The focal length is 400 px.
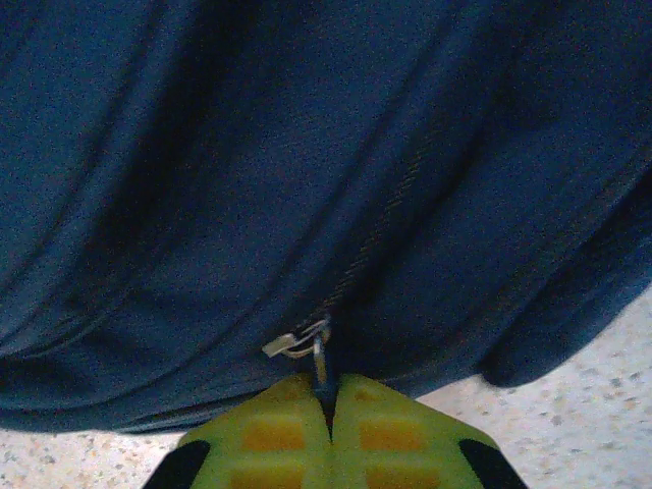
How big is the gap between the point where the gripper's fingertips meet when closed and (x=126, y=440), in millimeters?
124

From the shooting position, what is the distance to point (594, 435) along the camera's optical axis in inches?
5.56

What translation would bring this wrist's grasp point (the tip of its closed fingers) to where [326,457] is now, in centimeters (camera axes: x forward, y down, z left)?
(-3.4, -0.4, 0.2)

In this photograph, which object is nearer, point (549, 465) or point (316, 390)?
point (316, 390)

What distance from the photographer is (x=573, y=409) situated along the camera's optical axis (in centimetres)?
14.3

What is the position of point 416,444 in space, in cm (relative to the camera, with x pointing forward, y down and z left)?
(6.6, 3.3, -1.5)

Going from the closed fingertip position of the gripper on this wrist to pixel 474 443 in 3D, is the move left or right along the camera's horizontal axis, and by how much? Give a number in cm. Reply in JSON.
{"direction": "right", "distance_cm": 2.1}

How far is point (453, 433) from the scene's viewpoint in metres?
0.064

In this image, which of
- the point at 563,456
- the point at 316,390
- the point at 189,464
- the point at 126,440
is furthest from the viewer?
the point at 126,440

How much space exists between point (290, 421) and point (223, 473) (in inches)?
0.65

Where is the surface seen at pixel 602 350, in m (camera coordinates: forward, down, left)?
(0.142, 0.037, -0.099)

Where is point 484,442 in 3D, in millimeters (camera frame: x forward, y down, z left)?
(62, 31, -25)

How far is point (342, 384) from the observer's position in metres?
0.084

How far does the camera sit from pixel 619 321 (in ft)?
0.467

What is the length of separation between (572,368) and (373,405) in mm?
107

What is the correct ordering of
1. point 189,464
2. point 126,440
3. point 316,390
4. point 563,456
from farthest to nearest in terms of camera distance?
point 126,440 > point 563,456 > point 316,390 > point 189,464

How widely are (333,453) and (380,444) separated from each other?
1.2 centimetres

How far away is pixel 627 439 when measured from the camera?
0.140m

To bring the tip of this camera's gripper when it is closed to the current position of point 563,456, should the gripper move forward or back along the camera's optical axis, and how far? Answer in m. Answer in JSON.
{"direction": "forward", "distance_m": 0.049}

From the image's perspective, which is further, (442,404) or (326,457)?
(442,404)

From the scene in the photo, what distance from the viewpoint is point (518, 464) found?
14.4cm

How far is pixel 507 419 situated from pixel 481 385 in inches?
0.61

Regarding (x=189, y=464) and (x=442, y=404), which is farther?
(x=442, y=404)

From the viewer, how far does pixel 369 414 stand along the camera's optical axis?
72 millimetres

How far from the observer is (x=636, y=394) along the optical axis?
0.140m

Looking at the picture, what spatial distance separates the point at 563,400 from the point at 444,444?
4.31 inches
